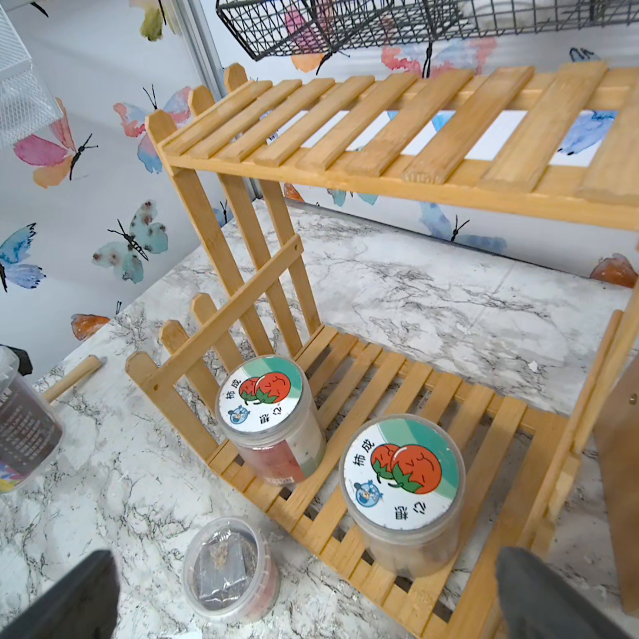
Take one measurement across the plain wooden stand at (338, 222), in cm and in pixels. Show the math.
Physical span ≈ 29.3 cm
Endpoints: (154, 142), (629, 350)
Span in the image = √((629 - 154)² + (350 - 142)²) = 519 px
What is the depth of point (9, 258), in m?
0.603
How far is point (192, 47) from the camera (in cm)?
68.1
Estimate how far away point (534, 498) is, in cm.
31.7
